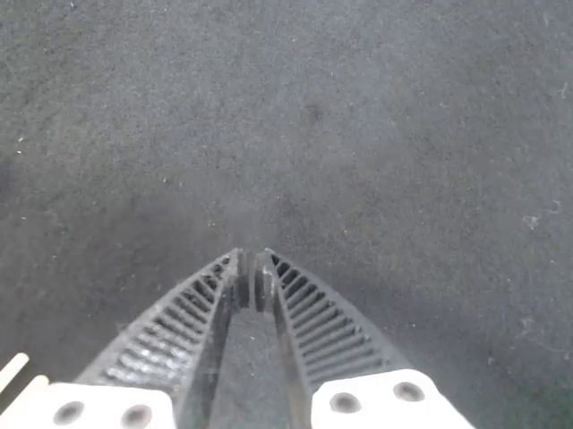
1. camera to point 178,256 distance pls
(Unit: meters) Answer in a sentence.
Point 178,256 sits 0.162 meters from the camera.
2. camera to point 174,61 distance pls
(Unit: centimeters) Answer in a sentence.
The estimated depth of point 174,61 from the camera is 18.2 centimeters.
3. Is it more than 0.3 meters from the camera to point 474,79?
no
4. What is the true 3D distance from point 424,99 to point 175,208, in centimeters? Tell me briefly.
Straight-line distance, point 424,99 to point 175,208: 11.1 centimeters.
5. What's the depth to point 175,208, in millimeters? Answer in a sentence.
The range from the camera to point 175,208 is 167 millimeters.
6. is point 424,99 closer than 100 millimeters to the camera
no
